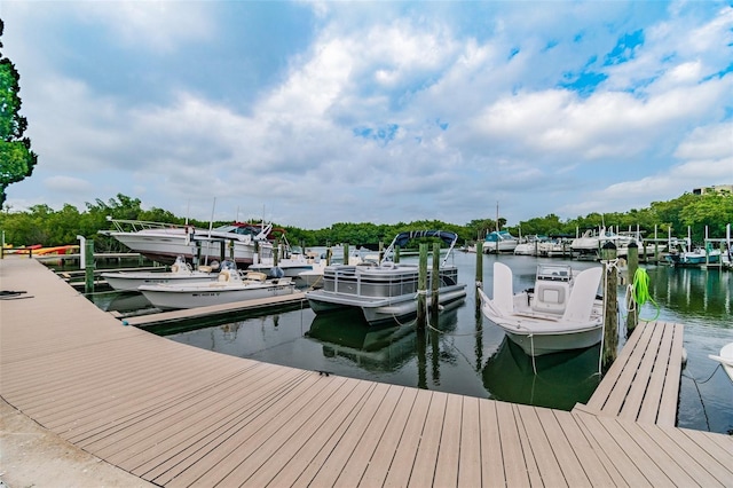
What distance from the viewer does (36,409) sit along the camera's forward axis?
3572mm

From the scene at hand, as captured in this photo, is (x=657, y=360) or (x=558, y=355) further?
(x=558, y=355)

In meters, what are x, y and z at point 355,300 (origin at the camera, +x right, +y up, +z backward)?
(-0.32, -1.65, -9.79)

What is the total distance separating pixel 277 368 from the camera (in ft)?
16.7

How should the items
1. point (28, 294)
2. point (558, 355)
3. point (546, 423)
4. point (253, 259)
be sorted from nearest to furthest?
point (546, 423) → point (558, 355) → point (28, 294) → point (253, 259)

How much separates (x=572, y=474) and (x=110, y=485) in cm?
347

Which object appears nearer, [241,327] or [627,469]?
[627,469]

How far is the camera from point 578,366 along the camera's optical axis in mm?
6992

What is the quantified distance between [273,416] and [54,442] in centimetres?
185

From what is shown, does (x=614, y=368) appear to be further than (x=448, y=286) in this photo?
No

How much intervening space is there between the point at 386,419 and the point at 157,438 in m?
2.16

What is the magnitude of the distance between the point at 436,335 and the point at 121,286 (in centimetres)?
1327

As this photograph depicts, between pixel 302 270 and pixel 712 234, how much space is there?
5156cm

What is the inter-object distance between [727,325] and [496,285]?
29.9 ft

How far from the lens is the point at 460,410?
371cm

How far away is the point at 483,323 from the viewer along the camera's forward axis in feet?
35.4

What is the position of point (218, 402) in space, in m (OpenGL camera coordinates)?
(-1.71, -1.82, -3.87)

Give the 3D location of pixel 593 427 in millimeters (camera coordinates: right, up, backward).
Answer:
(2309, -1867, -3416)

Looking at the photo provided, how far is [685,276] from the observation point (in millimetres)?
23922

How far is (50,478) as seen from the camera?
2471 millimetres

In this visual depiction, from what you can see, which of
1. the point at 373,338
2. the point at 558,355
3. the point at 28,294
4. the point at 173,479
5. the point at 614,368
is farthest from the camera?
the point at 28,294

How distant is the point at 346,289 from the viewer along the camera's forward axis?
34.3 ft

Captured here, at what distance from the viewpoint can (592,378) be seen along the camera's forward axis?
643cm
